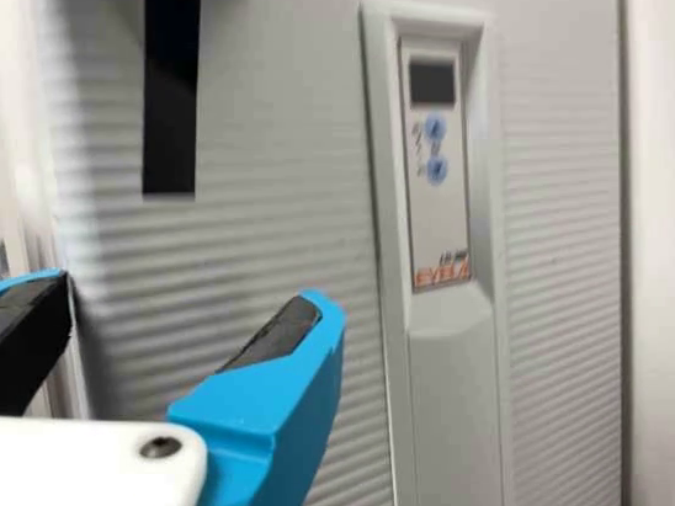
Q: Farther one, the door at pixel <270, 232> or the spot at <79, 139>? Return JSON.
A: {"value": "door at pixel <270, 232>"}
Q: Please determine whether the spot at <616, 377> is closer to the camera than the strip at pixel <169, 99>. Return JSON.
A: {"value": false}
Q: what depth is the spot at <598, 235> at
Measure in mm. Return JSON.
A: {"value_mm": 334}
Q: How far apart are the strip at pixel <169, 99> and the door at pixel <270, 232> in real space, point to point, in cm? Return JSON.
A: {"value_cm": 6.3}
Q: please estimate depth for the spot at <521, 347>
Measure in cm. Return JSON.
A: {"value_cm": 30.4}
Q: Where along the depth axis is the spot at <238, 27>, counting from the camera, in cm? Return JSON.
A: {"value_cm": 21.4}
